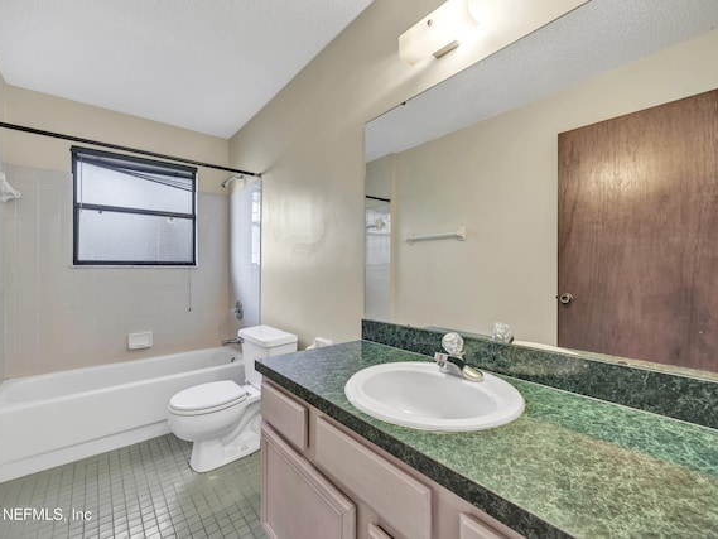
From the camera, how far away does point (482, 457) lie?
606mm

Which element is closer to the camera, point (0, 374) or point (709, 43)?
point (709, 43)

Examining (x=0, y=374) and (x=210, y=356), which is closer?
(x=0, y=374)

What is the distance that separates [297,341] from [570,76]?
1923 millimetres

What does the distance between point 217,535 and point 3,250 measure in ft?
7.96

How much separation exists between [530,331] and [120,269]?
3149mm

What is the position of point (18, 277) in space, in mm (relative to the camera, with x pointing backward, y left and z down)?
(-2325, 2502, 54)

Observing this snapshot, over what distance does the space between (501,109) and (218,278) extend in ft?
9.84

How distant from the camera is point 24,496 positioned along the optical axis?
1.62 meters

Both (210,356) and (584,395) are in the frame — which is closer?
(584,395)

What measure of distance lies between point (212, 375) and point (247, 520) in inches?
46.7

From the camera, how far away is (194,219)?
3.16m

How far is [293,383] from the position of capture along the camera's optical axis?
1.01 metres

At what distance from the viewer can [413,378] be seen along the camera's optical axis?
111 centimetres

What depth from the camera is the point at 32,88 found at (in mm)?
2360

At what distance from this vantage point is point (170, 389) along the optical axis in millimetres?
2221

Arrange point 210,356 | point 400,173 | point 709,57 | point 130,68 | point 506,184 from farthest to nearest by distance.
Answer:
1. point 210,356
2. point 130,68
3. point 400,173
4. point 506,184
5. point 709,57

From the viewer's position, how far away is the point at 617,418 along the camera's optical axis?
759 millimetres

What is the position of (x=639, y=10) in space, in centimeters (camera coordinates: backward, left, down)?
(-85, -74, -68)

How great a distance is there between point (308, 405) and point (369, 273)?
30.8 inches

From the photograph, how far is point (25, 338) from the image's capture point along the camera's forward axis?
235cm

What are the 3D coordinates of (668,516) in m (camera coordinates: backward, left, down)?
(-0.46, -0.44, 0.35)

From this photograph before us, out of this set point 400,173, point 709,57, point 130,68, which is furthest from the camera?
point 130,68
